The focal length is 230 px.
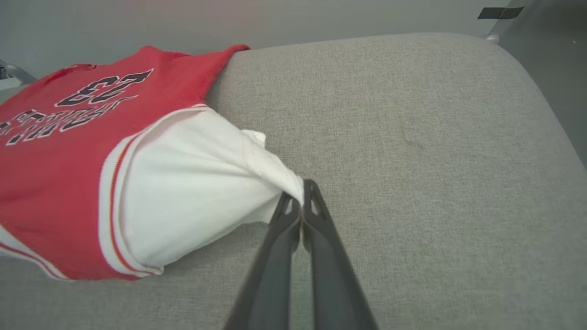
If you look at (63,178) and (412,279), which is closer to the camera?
(63,178)

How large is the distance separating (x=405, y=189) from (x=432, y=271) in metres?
0.064

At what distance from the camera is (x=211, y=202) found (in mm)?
121

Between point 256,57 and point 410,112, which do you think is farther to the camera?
point 256,57

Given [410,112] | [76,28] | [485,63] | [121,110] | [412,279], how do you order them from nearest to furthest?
[412,279]
[121,110]
[410,112]
[485,63]
[76,28]

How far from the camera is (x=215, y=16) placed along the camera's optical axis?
410 millimetres

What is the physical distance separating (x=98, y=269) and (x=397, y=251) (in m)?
0.201

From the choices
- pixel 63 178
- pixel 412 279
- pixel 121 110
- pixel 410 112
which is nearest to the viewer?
pixel 63 178

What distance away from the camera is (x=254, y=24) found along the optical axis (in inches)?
16.63

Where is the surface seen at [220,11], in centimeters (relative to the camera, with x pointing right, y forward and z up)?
(-13.0, 40.0, 27.7)

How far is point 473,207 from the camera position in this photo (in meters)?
0.182

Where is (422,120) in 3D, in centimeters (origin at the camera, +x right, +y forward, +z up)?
(12.7, 22.0, 4.2)

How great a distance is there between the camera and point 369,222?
0.179m

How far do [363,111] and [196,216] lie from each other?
18.1 cm

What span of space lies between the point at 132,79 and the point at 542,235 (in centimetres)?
40.9

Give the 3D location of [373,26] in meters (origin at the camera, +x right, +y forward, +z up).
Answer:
(0.151, 0.415, 0.257)

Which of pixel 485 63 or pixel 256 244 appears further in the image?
pixel 485 63

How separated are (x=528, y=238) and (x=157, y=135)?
283 millimetres

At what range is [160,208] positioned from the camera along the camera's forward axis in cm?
12.3

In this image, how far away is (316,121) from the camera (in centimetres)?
22.4

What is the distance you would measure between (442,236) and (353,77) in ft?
0.585

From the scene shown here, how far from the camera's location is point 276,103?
0.237m

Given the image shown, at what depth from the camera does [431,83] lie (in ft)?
0.798
